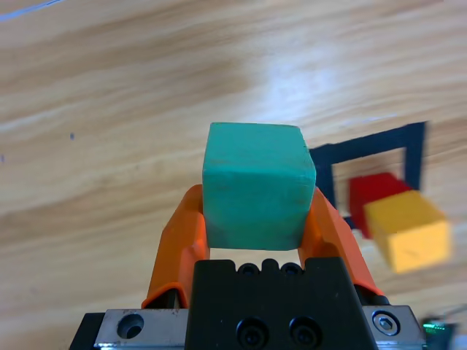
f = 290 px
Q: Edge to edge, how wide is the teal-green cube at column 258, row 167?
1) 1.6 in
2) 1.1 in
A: 1
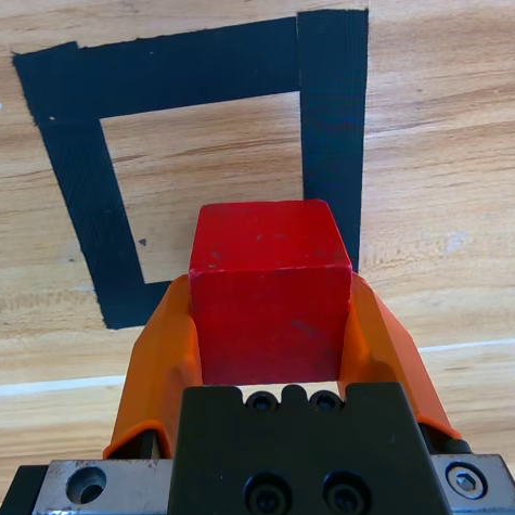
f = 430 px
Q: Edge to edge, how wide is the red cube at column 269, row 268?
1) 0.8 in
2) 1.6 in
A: 2
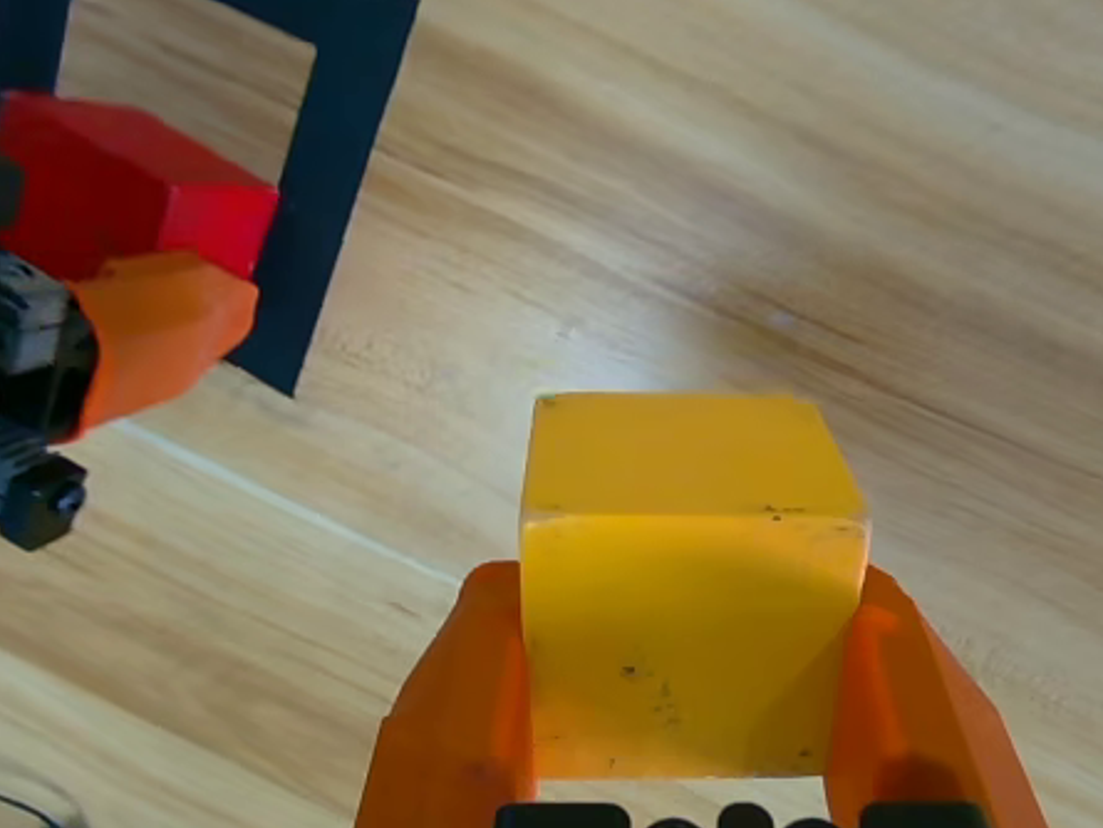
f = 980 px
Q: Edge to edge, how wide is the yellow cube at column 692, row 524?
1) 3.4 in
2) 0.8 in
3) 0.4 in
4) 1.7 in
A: 4
